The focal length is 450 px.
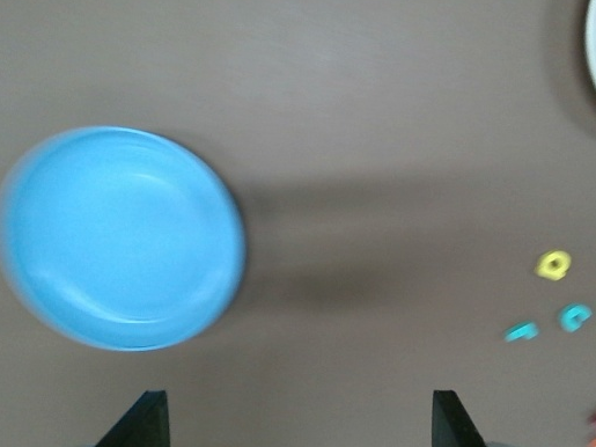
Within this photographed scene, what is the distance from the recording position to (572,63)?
0.37m

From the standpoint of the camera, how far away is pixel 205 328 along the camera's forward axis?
0.43m

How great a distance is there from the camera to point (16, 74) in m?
0.39

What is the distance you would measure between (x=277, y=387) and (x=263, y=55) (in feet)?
1.02

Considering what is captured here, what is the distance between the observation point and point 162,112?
1.277ft

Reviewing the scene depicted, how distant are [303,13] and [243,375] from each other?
33.5 centimetres

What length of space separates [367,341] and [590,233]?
237mm

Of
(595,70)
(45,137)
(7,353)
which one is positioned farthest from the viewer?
(7,353)

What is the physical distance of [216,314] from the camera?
407mm

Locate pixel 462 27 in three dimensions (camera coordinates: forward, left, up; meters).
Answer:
(0.368, -0.138, 0.165)

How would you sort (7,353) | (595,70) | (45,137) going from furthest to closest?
(7,353) → (45,137) → (595,70)

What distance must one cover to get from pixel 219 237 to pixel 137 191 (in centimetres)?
8.1

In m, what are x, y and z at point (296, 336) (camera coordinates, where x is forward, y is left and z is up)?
(0.433, 0.001, -0.109)

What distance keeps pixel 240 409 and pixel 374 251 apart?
210 mm

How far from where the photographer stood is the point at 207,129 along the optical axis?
1.284 feet

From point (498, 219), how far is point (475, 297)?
78 millimetres

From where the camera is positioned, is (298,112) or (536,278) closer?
(298,112)

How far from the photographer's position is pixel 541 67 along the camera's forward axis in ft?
1.23

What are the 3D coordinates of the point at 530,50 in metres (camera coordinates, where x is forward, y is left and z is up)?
(0.371, -0.199, 0.148)

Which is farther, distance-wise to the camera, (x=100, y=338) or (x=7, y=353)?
(x=7, y=353)

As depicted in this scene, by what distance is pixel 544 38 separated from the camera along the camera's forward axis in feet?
1.21

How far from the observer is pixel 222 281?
1.327 feet

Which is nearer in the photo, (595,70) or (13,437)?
(595,70)
